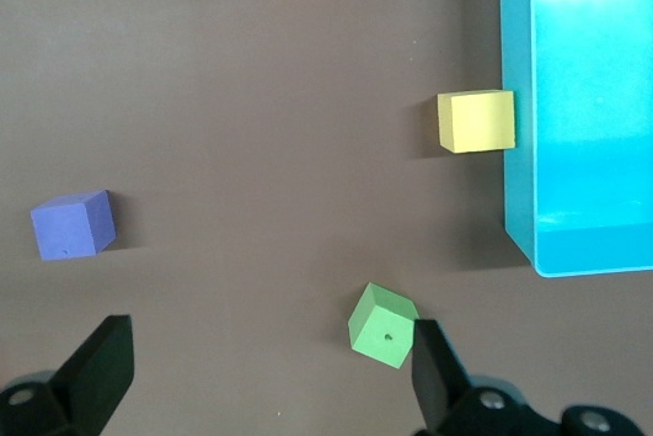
Input: To center the gripper on the blue block near (74, 224), go left or right?
Output: Left.
Input: What's the camera depth reading for the blue block near (74, 224)?
Output: About 51.6 cm.
